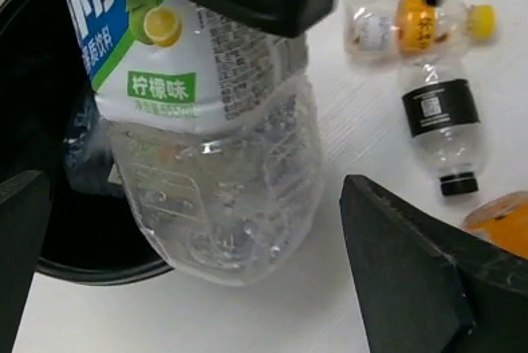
How far apart are the fingertips and the orange bottle at (x=513, y=222)?
Answer: 38.9 cm.
